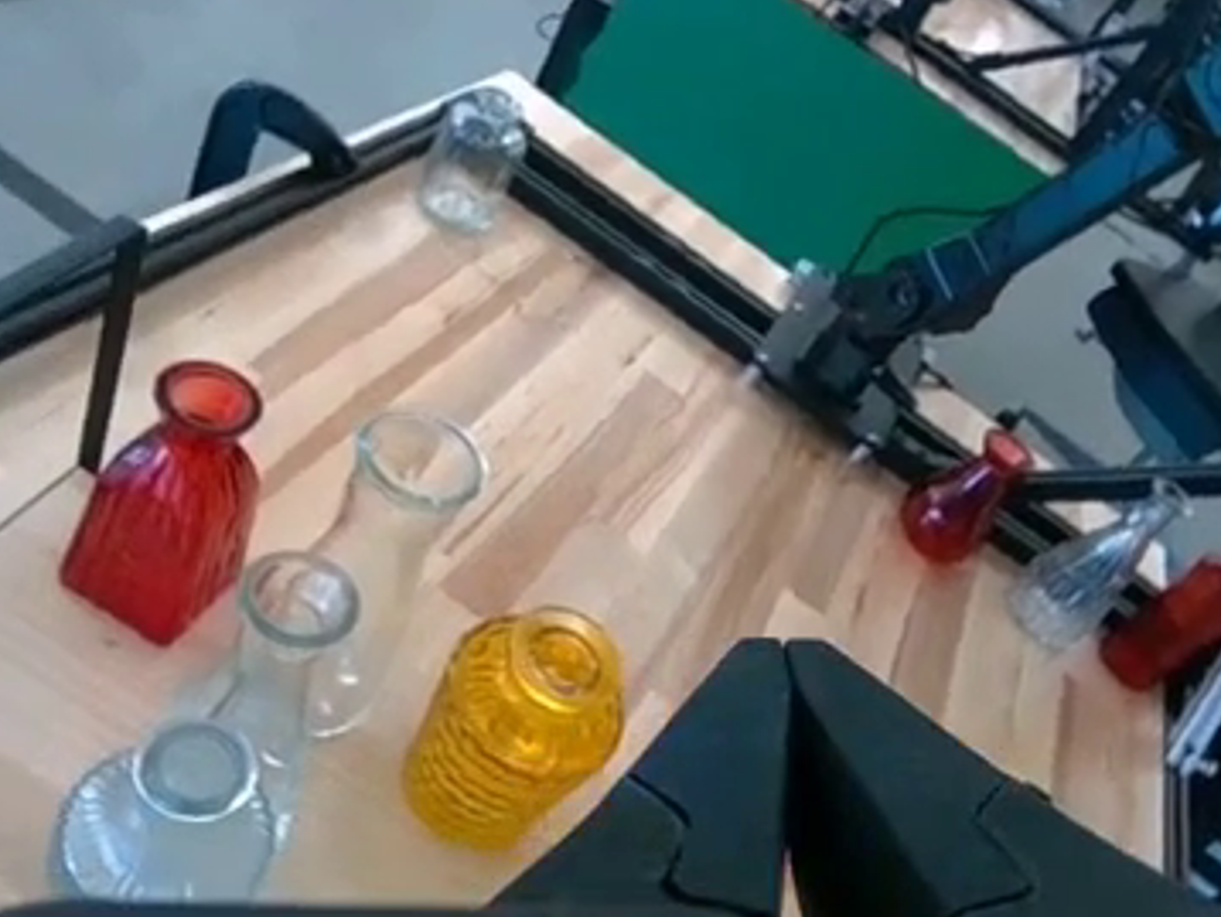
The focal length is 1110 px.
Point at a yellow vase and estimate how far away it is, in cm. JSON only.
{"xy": [523, 727], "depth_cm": 40.3}
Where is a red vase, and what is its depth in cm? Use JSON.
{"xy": [158, 543], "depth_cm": 41.8}
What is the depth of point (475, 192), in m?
0.810
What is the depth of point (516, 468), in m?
0.682
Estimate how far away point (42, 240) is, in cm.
175.8
